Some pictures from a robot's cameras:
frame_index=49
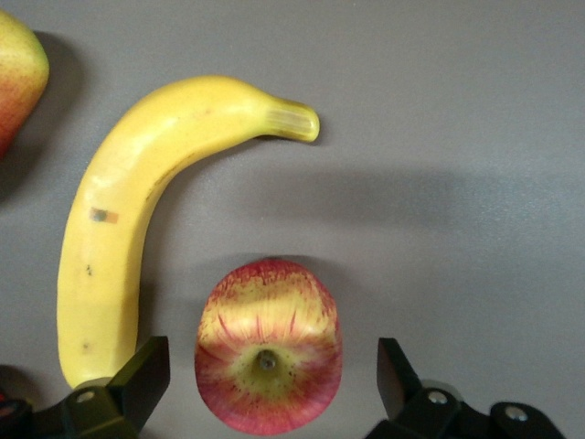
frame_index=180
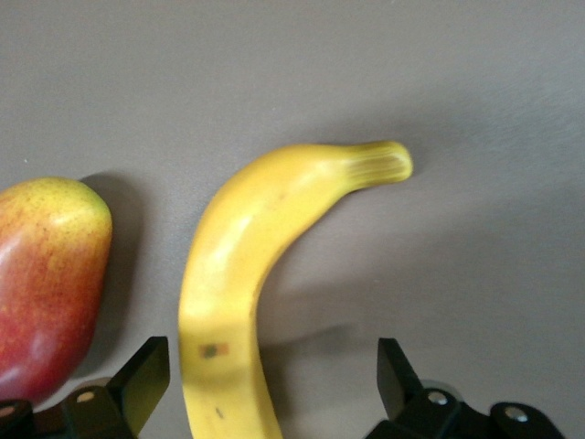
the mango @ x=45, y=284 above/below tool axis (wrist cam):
39 mm up
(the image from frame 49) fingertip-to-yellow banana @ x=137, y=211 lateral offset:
64 mm to the left
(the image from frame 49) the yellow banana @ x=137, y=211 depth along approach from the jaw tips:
9 mm
